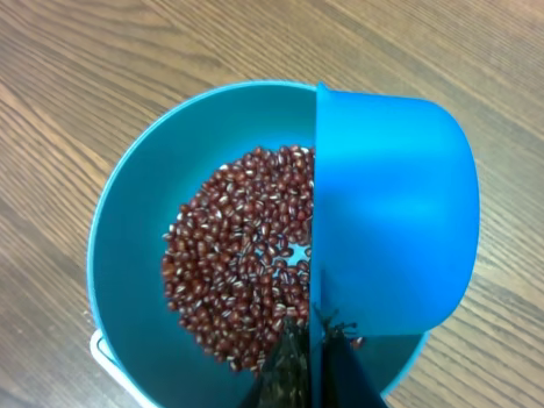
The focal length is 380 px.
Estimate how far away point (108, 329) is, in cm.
17.7
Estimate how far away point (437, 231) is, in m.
0.10
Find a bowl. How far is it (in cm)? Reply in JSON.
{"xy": [249, 114], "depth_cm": 20.9}
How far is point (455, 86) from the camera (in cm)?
28.8
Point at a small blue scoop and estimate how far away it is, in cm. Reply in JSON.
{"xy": [396, 220], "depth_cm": 9.8}
